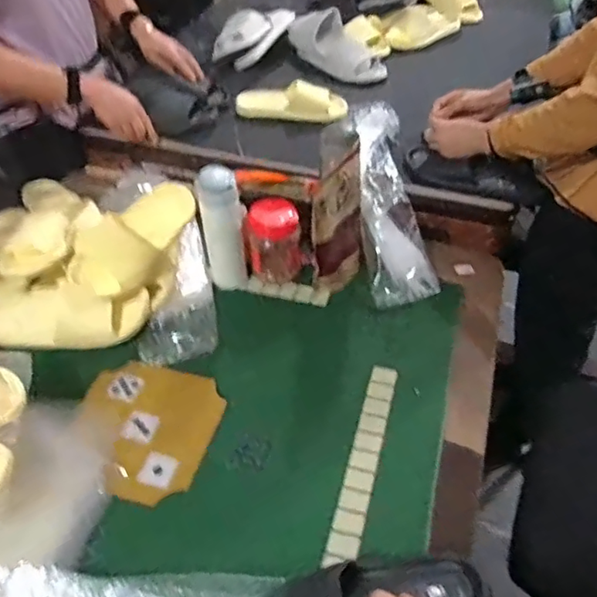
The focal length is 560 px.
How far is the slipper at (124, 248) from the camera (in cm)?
92.2
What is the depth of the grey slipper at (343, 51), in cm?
139.0
